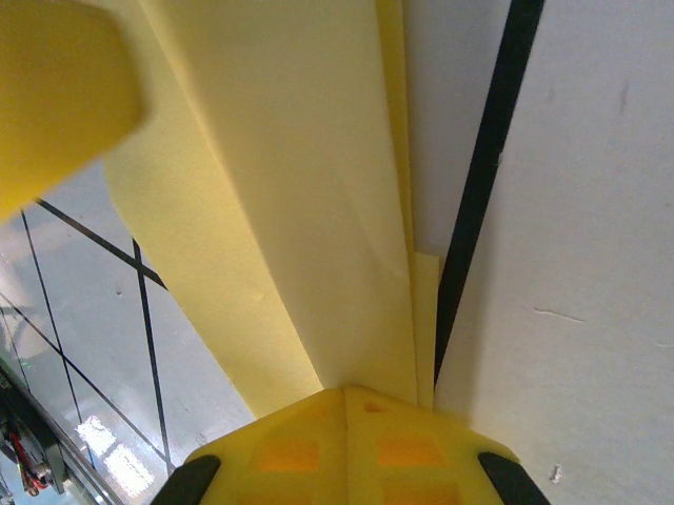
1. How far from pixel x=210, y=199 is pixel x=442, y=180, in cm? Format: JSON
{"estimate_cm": 5.8}
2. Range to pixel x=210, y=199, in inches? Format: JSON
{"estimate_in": 3.9}
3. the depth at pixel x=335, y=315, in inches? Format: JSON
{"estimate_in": 3.3}
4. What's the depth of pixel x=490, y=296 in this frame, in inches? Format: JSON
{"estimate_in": 2.6}
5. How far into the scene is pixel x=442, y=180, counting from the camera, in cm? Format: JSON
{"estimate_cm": 6.3}
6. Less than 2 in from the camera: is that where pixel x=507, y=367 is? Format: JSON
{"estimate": false}
